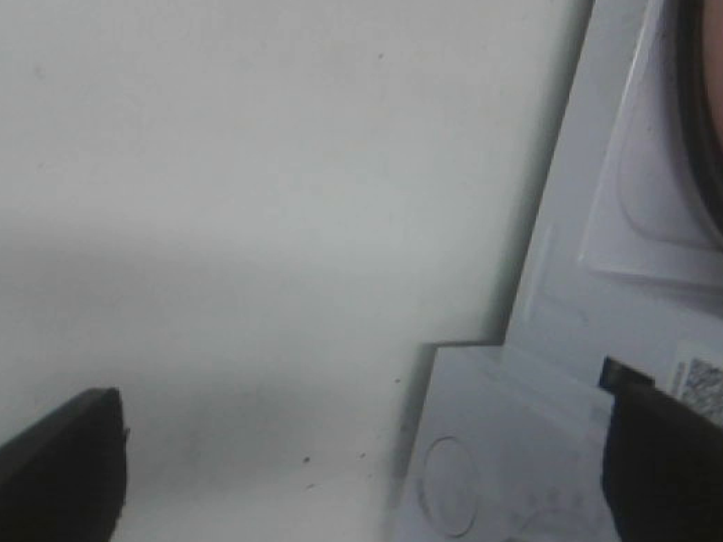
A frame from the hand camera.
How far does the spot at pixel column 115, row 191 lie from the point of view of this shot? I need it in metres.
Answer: 0.232 metres
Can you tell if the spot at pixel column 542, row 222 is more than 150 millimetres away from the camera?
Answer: yes
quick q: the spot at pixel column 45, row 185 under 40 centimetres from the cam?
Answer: yes
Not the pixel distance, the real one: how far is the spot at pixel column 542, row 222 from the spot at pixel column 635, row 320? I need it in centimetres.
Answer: 6.1 centimetres
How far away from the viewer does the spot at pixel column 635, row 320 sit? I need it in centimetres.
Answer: 21.0 centimetres
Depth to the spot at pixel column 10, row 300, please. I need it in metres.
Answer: 0.226 metres
